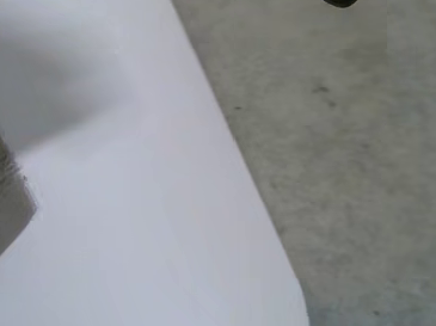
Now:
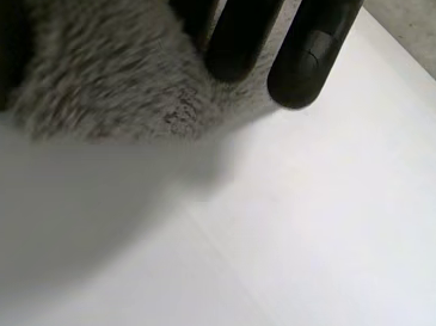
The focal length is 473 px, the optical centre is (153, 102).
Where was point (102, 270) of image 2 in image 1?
out of view
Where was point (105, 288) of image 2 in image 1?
out of view
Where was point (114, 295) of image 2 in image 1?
out of view
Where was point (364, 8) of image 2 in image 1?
out of view
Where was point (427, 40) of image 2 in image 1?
out of view
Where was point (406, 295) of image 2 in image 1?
out of view
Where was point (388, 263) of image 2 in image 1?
out of view
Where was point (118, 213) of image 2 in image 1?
out of view
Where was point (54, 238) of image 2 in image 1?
out of view
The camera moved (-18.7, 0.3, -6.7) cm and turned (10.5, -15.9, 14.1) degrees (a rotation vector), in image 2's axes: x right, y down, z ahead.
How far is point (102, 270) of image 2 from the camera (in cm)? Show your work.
Same point in image 1: out of view, so can't triangulate
Estimated depth ≈ 11.1 cm
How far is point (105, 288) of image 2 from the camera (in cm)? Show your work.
Same point in image 1: out of view, so can't triangulate
Estimated depth ≈ 10.9 cm
